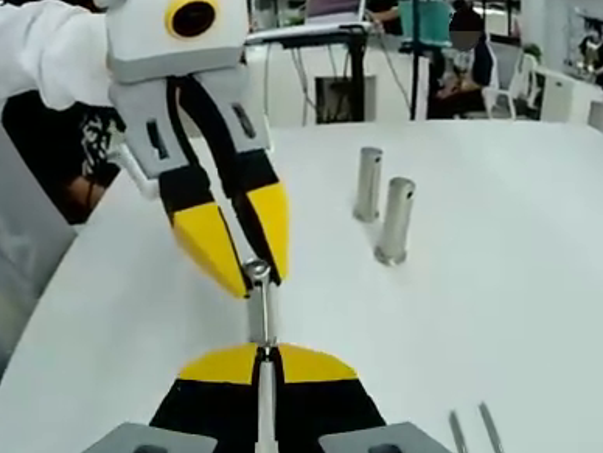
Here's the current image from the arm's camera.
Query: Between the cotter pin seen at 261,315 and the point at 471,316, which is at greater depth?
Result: The point at 471,316 is deeper.
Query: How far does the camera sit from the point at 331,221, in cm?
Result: Maybe 30.1 cm.
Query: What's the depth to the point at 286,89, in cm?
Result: That's 123.8 cm.
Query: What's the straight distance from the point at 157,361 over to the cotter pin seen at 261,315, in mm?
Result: About 84 mm apart.
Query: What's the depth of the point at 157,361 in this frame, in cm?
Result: 17.2 cm from the camera.
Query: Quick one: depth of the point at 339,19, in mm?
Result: Roughly 615 mm from the viewpoint.
